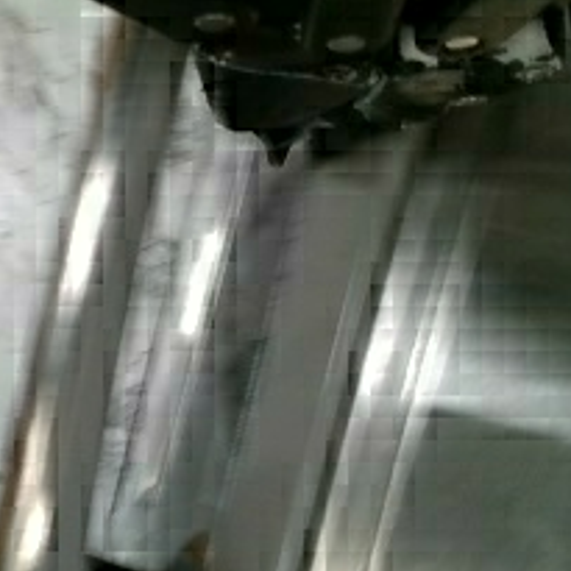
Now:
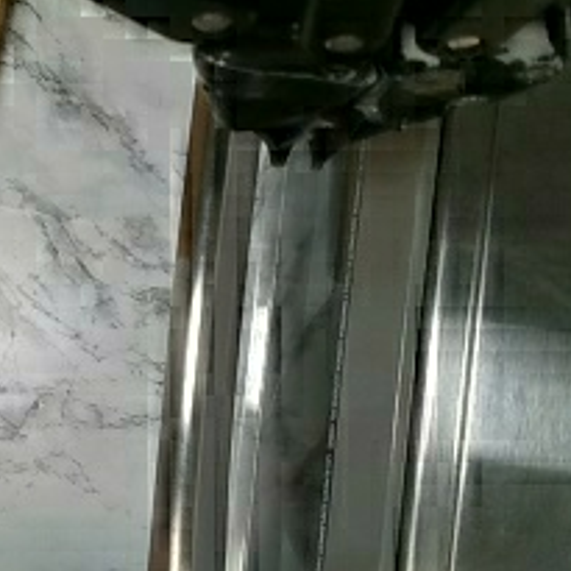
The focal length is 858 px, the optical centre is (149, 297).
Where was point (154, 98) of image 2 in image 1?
out of view
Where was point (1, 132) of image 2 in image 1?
out of view
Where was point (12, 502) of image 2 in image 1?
out of view
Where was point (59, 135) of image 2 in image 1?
out of view
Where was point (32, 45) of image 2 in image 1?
out of view
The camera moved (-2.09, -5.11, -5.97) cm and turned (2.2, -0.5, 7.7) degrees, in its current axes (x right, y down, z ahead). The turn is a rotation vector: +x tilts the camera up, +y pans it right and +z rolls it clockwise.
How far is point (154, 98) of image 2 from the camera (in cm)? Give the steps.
Same point in image 1: out of view, so can't triangulate
Depth ≈ 42.8 cm
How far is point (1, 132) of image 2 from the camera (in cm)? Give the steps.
Same point in image 1: out of view, so can't triangulate
Depth ≈ 43.1 cm
